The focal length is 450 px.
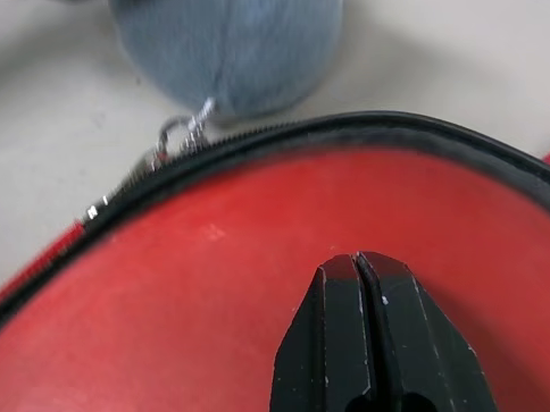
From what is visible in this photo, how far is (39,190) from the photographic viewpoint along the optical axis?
184 millimetres

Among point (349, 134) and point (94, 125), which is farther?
point (94, 125)

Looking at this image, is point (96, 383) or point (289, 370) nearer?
point (289, 370)

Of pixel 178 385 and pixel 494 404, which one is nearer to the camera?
pixel 494 404

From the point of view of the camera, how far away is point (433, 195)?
11.9 cm

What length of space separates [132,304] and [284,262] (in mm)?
41

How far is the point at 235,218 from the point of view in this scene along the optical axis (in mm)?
124

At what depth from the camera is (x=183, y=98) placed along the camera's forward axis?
16.4 centimetres

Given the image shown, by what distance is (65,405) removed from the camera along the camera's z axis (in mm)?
106

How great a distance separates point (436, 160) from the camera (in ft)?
0.41

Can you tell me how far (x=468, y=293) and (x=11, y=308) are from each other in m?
0.12

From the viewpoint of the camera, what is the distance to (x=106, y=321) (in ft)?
0.38

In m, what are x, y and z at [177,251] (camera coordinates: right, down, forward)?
(-0.026, 0.013, 0.123)

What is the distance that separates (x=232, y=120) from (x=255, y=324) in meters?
0.09

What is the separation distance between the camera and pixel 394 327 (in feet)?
0.22

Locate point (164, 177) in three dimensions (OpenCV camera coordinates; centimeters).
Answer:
(-3.2, -0.8, 13.2)

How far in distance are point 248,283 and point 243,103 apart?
0.07 m
